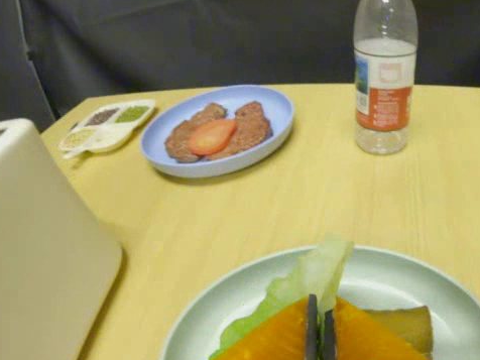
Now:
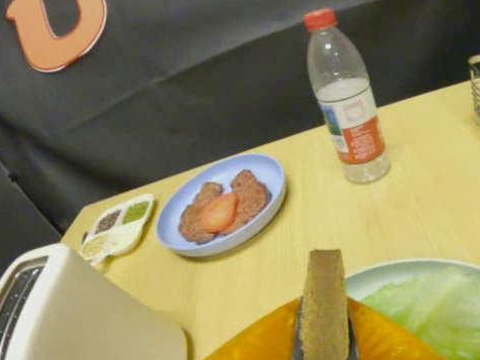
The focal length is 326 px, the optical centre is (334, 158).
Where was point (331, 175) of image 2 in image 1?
[341, 134]
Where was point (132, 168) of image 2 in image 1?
[147, 72]
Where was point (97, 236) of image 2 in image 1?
[85, 129]
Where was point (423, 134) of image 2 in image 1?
[451, 125]
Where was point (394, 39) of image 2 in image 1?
[458, 24]
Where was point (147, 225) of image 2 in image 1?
[137, 130]
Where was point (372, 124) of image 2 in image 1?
[403, 94]
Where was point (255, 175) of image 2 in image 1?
[263, 110]
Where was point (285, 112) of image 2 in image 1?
[318, 58]
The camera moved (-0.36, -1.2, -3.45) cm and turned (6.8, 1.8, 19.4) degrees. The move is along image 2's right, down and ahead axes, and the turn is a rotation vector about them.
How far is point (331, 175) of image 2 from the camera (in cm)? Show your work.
Match in image 1: (341, 134)
Lens distortion: small
Without the rotation = (341, 134) rotated by (-6.8, -1.8, -19.4) degrees = (329, 173)
Disparity in x = 329 - 331 = -2 px, too small to triangulate
Estimated depth ~ 45.6 cm
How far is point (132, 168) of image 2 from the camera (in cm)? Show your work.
Match in image 1: (147, 72)
Lens distortion: too large to triangulate
Estimated depth ~ 69.8 cm
